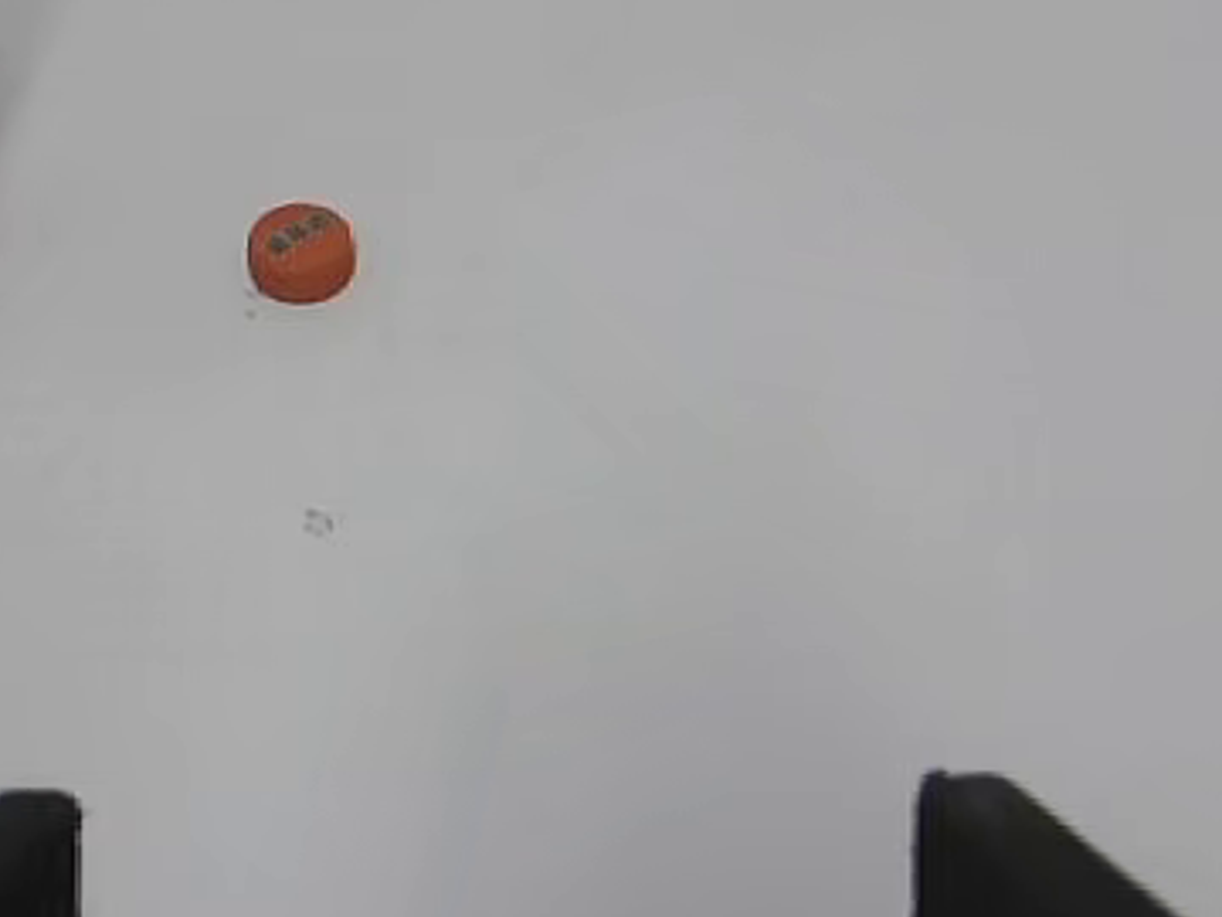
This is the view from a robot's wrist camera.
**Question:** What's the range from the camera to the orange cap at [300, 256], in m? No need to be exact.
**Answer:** Depth: 0.45 m.

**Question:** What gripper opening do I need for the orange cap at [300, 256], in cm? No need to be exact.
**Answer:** About 3 cm, judging by the image.

